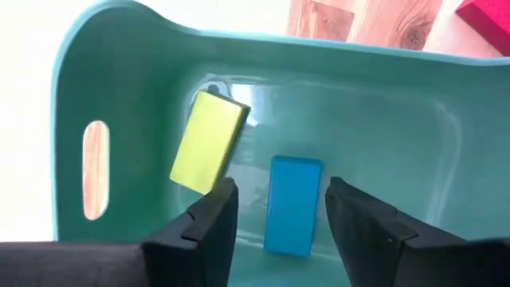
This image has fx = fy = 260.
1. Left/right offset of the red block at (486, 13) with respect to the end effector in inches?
right: 4.2 inches
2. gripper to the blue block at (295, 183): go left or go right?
right
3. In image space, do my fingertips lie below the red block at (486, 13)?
yes
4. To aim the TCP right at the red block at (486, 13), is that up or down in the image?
up
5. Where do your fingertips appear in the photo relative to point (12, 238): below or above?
above
